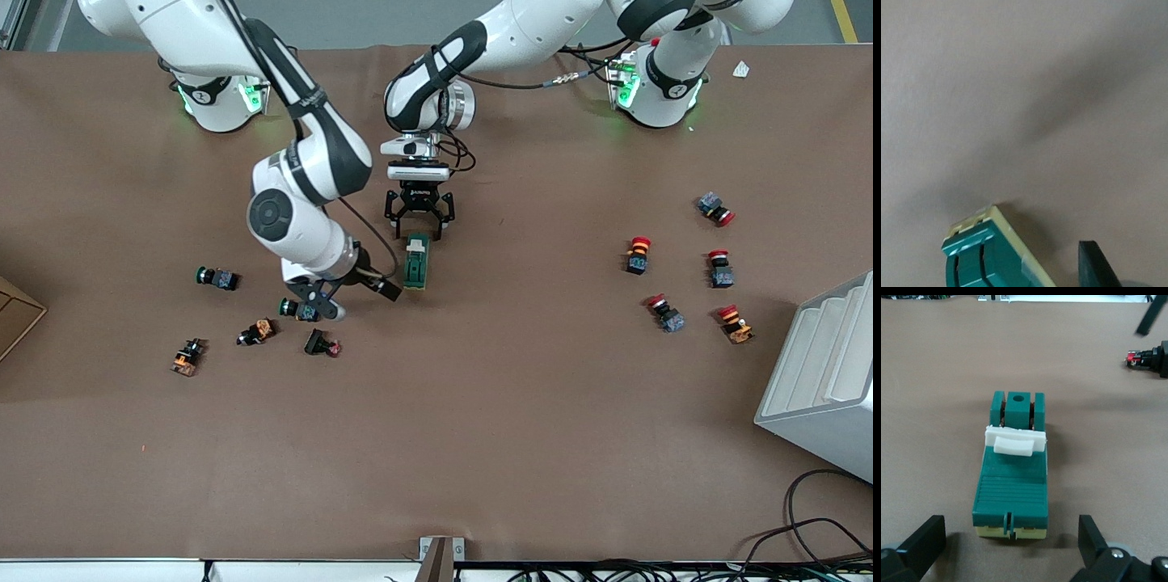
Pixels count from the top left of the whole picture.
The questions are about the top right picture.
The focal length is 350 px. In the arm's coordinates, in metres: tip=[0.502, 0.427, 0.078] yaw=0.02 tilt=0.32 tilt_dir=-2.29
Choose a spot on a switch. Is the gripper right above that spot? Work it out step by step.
Switch: at (989, 274)
Going straight down, the gripper lands at: (1008, 169)
Offset right in the picture ≈ -0.004 m
Offset up in the picture ≈ -0.050 m
Picture right, in the arm's axes = (cos(yaw), sin(yaw)) = (cos(0.02), sin(0.02)) = (1.000, 0.020)
Picture up, in the arm's axes = (-sin(yaw), cos(yaw)) = (-0.020, 1.000)
Move = offset right × picture right + offset up × picture up = -0.004 × (1.000, 0.020) + (-0.050) × (-0.020, 1.000) = (-0.003, -0.050) m
New position = tip + move = (0.502, 0.427) + (-0.003, -0.050) = (0.499, 0.377) m
Length of the move = √((-0.003)² + (-0.050)²) = 0.050 m
Lined up (within 0.02 m)? 0.050 ≥ 0.02, so no
